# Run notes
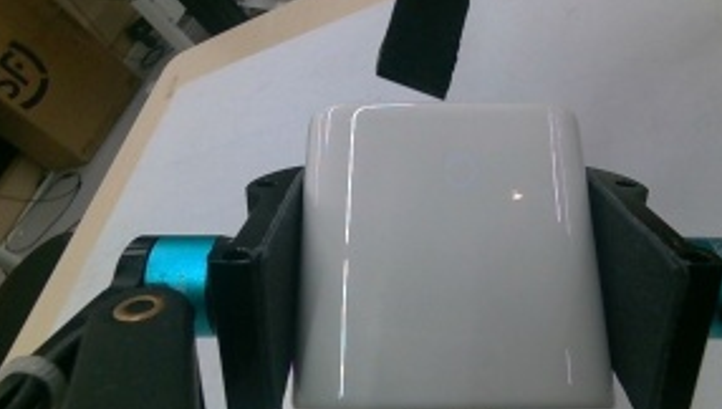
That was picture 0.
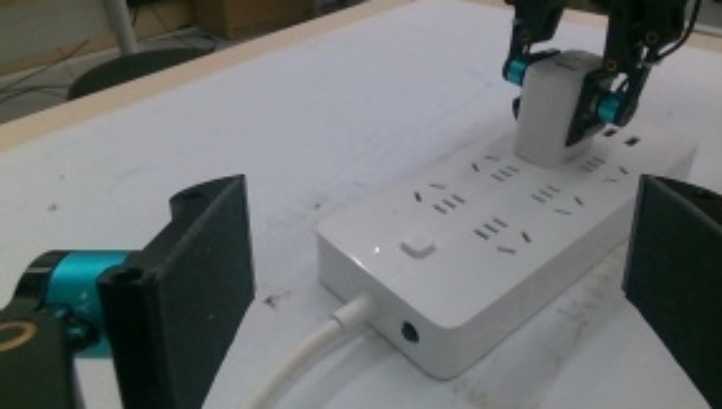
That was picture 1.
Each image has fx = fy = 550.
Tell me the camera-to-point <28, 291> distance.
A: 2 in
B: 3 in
B
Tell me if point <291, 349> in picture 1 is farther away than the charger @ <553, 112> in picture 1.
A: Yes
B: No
B
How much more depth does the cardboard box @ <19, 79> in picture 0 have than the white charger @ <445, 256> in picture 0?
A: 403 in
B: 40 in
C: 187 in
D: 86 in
D
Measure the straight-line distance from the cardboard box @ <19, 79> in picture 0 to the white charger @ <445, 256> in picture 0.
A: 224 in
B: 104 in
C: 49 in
B
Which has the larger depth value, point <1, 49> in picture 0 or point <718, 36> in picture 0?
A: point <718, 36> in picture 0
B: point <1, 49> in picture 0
B
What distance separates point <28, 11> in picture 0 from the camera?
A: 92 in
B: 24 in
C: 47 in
A
